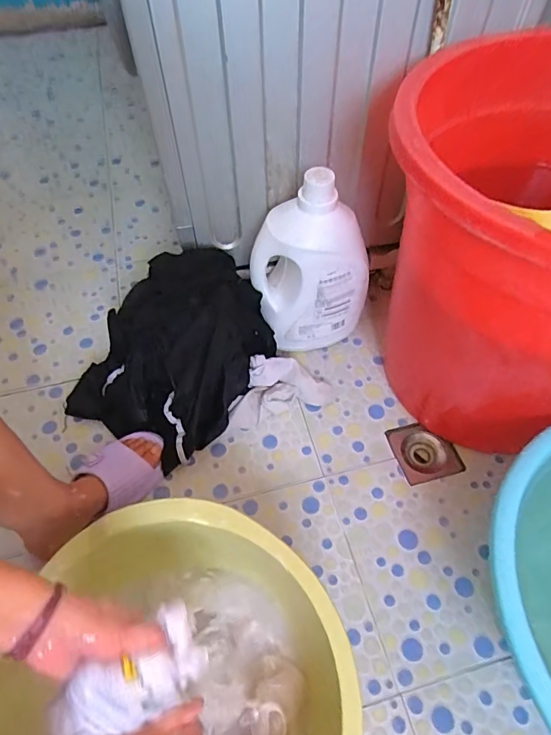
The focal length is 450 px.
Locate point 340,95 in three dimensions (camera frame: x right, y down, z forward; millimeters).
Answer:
(98, -407, 675)

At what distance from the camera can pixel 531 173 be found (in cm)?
67.3

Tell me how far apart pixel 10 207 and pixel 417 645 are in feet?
4.433

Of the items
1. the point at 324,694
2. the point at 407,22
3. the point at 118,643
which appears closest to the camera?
the point at 118,643

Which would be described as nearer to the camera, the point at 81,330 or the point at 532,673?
the point at 532,673

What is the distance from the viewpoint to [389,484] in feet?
2.386

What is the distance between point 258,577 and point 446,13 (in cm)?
74.7

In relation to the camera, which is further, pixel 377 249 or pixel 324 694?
pixel 377 249

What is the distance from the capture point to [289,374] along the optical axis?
820 mm

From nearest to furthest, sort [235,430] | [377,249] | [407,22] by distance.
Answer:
1. [407,22]
2. [235,430]
3. [377,249]

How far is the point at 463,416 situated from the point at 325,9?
0.590 meters

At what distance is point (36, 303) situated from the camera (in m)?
0.973

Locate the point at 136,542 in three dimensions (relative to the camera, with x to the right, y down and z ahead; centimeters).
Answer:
(-16.6, 20.9, 53.8)

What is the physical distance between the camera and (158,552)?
54.8 cm

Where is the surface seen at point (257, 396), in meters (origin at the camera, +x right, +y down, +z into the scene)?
(-0.033, 0.051, 0.794)

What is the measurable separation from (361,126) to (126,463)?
64.7cm

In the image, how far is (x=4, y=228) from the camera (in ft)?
3.546

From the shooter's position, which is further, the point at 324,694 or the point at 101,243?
the point at 101,243

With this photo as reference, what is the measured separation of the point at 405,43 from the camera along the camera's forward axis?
62.4 centimetres

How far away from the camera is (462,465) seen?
2.440 ft

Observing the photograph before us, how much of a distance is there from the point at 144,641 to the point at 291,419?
1.510ft

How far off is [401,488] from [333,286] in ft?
1.133

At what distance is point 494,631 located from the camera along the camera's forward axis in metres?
0.607
